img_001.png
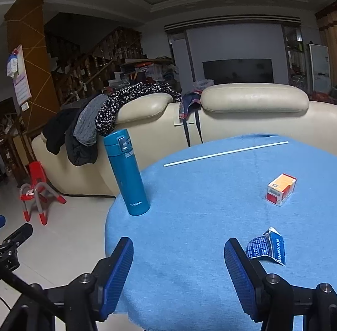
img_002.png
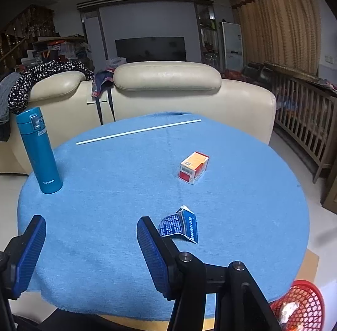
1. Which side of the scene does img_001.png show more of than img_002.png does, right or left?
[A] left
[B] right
[A]
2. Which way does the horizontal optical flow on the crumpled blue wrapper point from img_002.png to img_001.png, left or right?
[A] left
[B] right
[B]
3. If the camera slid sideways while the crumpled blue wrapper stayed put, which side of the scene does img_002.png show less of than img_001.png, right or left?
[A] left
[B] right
[A]
